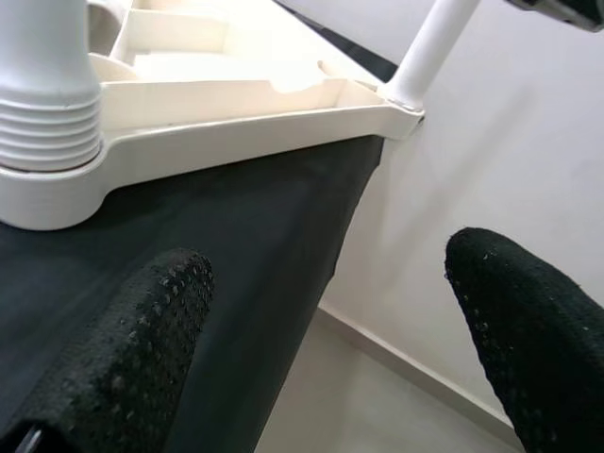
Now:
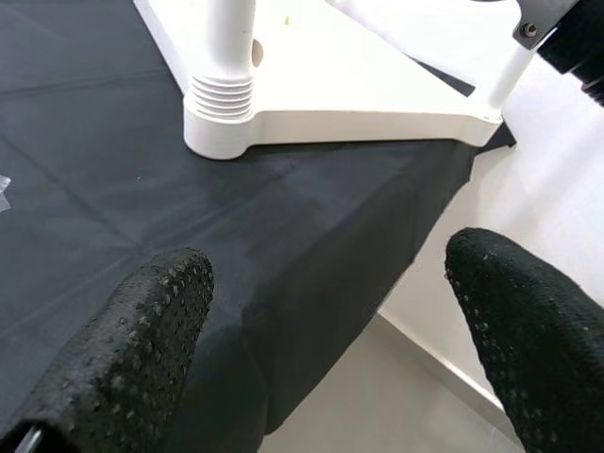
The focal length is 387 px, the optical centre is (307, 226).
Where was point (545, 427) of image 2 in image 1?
on the gripper
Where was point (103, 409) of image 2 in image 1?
on the gripper
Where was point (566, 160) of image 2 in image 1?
[475, 139]
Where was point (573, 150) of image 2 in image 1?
[481, 129]
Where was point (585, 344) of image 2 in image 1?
on the gripper
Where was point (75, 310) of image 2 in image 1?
out of view
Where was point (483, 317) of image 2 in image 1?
on the gripper
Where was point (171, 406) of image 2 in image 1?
on the gripper
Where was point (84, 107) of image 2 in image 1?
out of view
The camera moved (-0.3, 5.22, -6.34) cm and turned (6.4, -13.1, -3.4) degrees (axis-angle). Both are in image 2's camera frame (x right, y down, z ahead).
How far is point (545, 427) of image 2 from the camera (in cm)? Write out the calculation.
In image 1: it moves with the camera, so can't triangulate
Depth ≈ 6.7 cm
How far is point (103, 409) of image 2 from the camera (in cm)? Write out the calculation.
In image 1: it moves with the camera, so can't triangulate
Depth ≈ 5.5 cm
